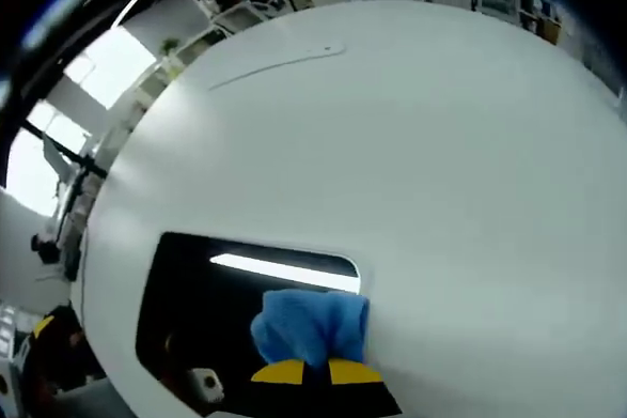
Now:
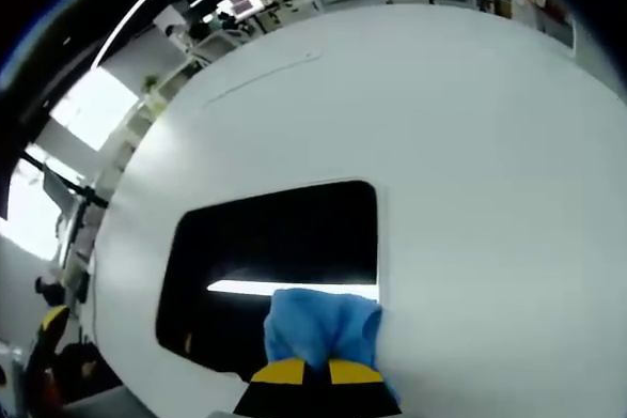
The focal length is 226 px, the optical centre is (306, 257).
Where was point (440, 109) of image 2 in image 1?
[468, 165]
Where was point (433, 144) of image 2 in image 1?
[446, 221]
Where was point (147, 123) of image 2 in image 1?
[162, 85]
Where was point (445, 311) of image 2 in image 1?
hidden
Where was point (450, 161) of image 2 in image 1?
[459, 251]
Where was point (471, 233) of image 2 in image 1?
[449, 350]
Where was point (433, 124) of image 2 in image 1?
[454, 188]
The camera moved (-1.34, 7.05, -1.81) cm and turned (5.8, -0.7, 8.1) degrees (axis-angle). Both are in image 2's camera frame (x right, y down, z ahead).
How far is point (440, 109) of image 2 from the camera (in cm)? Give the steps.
Match in image 1: (468, 165)
Lens distortion: too large to triangulate
Depth by eye ≈ 15.9 cm
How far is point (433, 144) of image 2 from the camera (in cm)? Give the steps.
Match in image 1: (446, 221)
Lens distortion: too large to triangulate
Depth by eye ≈ 15.2 cm
